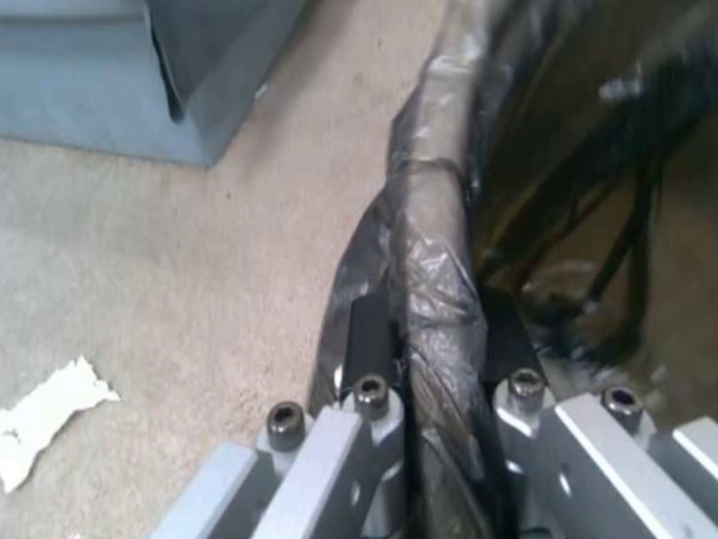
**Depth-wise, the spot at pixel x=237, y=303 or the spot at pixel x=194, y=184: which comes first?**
spot at pixel x=237, y=303

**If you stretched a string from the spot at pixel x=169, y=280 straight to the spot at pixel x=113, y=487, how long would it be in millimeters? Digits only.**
176

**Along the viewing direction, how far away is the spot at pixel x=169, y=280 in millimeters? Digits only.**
525

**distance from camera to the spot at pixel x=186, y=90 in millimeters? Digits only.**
485

